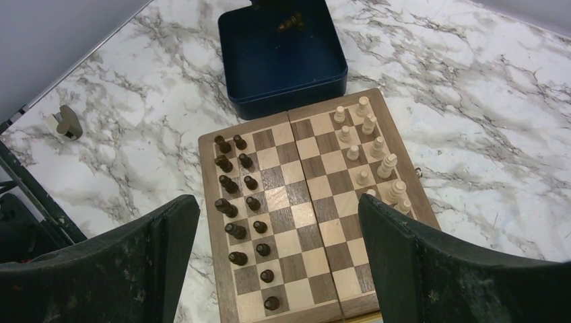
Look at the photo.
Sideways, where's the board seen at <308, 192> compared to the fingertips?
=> right 34 mm
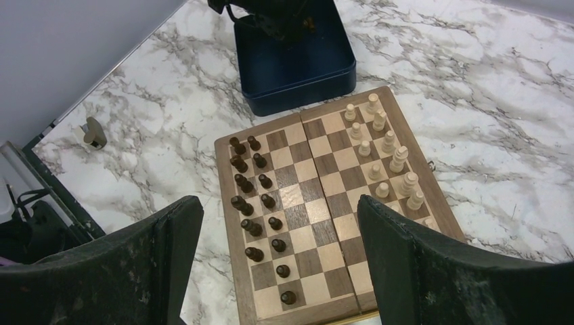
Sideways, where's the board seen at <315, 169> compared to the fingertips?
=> right 44 mm
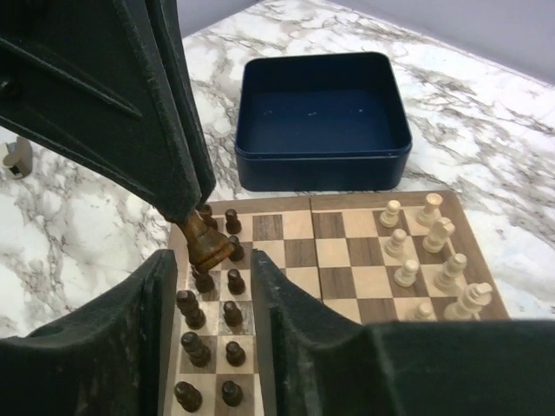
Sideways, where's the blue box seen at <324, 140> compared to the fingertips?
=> right 130 mm
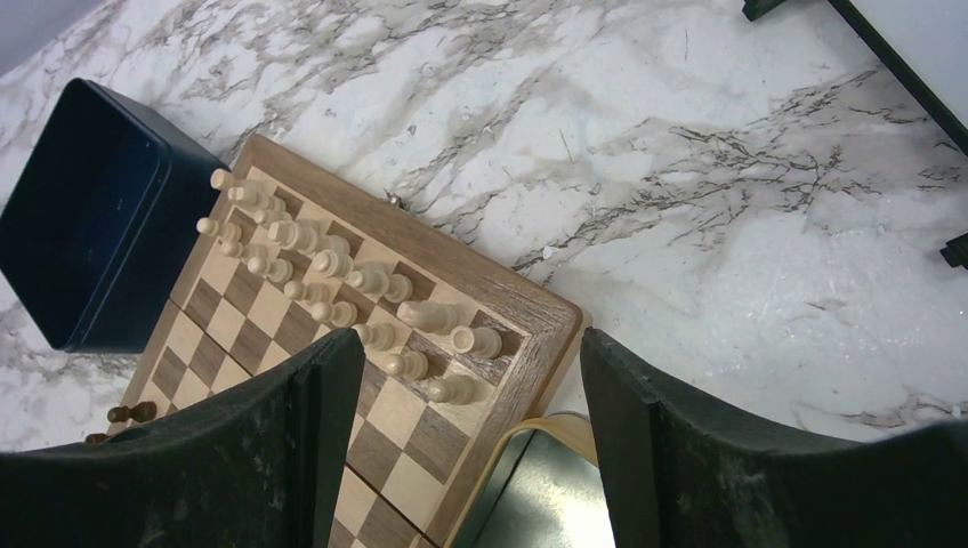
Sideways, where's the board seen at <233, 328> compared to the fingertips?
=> left 171 mm
